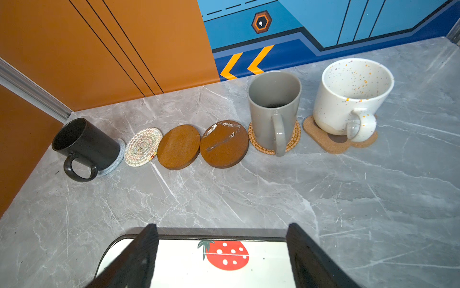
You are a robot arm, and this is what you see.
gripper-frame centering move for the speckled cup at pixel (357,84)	23.8 centimetres to the right; 4.0 centimetres up
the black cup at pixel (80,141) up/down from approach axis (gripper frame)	6.7 centimetres down
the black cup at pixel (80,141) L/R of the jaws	Left
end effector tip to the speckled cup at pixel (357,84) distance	33.4 centimetres
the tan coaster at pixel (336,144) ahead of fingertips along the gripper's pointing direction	19.6 centimetres
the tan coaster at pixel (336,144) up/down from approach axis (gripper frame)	5.3 centimetres down
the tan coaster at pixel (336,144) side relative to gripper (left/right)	Right
